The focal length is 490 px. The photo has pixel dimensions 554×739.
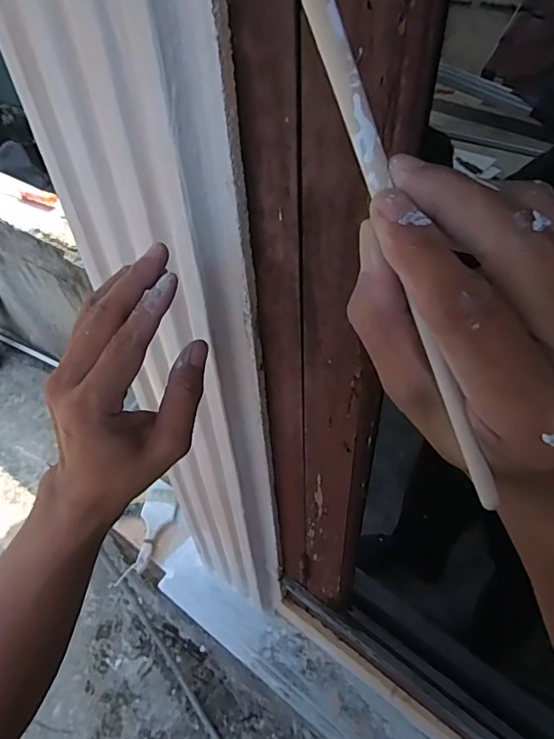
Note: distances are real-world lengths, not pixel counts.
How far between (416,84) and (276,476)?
0.466m

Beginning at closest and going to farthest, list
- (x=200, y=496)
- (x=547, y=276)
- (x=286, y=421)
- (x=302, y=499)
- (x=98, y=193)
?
(x=547, y=276) → (x=98, y=193) → (x=286, y=421) → (x=302, y=499) → (x=200, y=496)

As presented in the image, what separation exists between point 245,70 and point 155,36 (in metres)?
0.053

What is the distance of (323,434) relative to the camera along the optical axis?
480 mm

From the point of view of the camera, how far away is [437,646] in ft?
2.876

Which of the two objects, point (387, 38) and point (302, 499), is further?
point (302, 499)

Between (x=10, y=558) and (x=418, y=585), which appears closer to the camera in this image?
(x=10, y=558)

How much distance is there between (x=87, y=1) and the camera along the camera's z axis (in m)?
0.296

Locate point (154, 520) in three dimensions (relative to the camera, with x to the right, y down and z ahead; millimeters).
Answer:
(-279, 341, 1122)

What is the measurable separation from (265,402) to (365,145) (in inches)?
14.49

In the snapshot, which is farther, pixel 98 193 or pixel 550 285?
pixel 98 193

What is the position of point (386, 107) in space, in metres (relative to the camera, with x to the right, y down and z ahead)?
(0.055, -0.133, 0.250)

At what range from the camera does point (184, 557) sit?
3.491 ft

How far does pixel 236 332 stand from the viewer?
435 millimetres

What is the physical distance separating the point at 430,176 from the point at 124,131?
273mm

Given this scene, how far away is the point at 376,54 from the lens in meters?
0.238

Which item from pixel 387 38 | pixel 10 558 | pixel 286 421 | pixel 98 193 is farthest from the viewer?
pixel 286 421

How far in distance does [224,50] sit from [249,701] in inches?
58.53

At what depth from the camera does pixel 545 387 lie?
131mm

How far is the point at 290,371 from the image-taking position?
17.93 inches

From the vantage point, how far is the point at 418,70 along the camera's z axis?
0.236 meters

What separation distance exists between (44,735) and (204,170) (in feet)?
5.180

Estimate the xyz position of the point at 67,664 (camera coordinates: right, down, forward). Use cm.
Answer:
(-60.5, 85.1, 142.5)
